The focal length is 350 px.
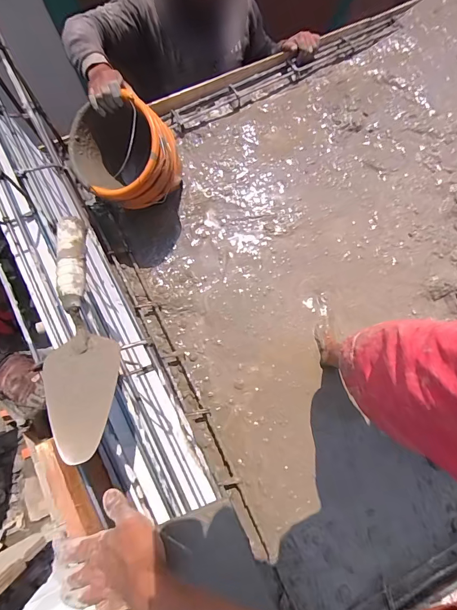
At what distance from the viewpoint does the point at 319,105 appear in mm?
1190

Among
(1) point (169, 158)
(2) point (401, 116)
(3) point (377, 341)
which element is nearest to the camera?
(3) point (377, 341)

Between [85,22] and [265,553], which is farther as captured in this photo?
[85,22]

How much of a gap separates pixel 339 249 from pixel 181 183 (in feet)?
1.761

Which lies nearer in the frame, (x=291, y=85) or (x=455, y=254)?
(x=455, y=254)

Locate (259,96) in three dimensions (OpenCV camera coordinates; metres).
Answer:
(0.106, -0.715, 1.203)

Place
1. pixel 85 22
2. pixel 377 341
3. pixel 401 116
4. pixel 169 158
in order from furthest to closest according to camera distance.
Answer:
pixel 401 116 > pixel 85 22 > pixel 169 158 > pixel 377 341

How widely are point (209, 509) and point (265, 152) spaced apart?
104.7cm

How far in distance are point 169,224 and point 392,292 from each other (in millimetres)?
707

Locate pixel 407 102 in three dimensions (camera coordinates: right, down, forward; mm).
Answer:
(606, -684, 1187)

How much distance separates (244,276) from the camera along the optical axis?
41.40 inches

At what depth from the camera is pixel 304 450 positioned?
96.8cm

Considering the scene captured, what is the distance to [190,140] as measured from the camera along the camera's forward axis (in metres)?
1.161

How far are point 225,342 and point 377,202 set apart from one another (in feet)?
2.152

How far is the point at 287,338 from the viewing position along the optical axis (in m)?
1.022

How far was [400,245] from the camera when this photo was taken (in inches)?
42.99

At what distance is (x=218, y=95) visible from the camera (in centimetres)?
117.6

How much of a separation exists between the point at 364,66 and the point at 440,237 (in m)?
0.660

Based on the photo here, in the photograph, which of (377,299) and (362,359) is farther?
(377,299)

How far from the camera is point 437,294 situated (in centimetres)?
107.3

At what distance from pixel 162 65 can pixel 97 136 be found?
0.665m

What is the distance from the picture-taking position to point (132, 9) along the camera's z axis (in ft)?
3.558

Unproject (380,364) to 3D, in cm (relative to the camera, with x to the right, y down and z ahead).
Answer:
(26.9, 10.5, 62.4)
